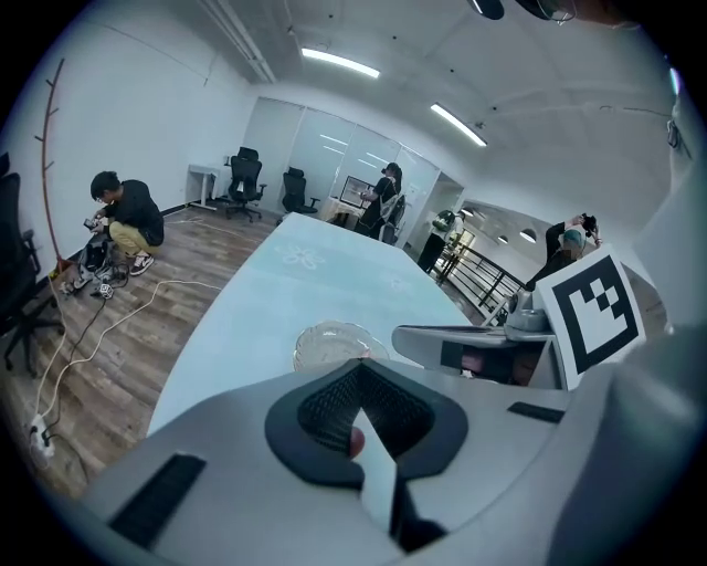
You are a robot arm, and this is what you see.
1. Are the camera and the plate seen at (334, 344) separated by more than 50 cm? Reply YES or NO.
NO.
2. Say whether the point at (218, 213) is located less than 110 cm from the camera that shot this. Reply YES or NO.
NO.
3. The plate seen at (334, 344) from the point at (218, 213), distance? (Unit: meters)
~3.116 m.
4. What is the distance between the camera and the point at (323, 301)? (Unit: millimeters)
~372 mm.
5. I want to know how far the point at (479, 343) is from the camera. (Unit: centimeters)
~9.3 cm.
